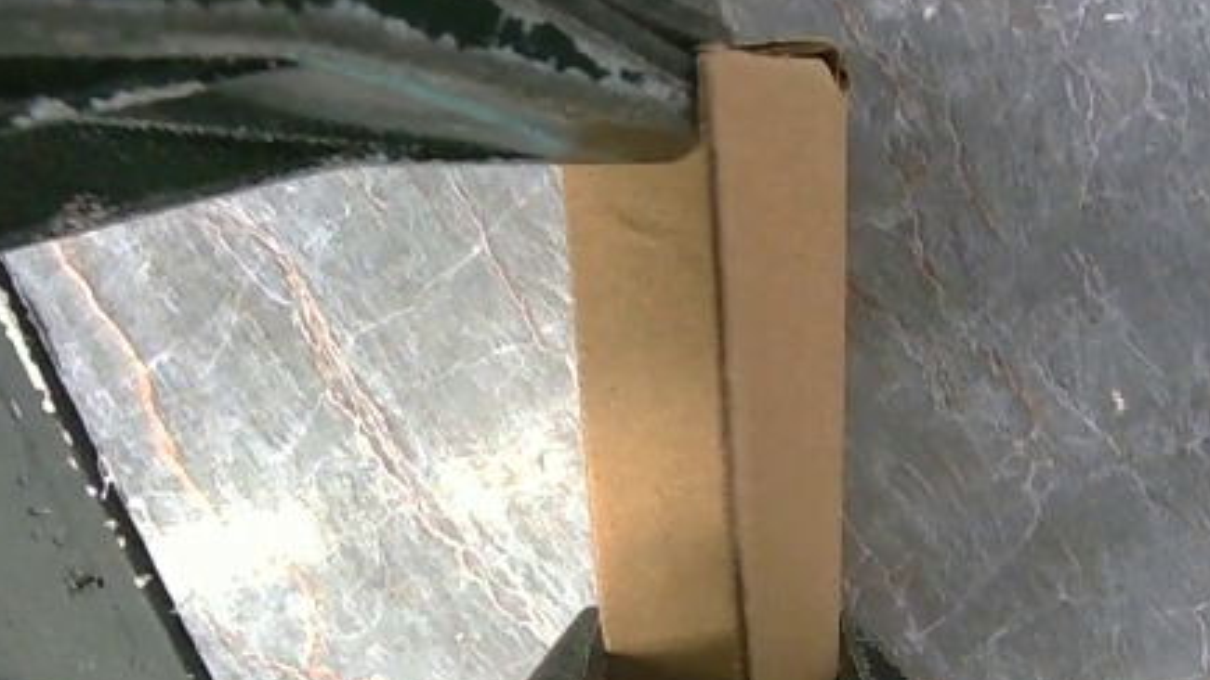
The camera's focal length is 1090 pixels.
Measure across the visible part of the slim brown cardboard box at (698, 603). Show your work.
Real span ≈ 2.6 cm
Opposite edges: (600, 603), (837, 605)
Apparent span = √((837 − 600)² + (605 − 603)²) = 237 px
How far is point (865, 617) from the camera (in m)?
0.21
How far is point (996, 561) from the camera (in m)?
0.20
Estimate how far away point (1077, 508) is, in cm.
19.2
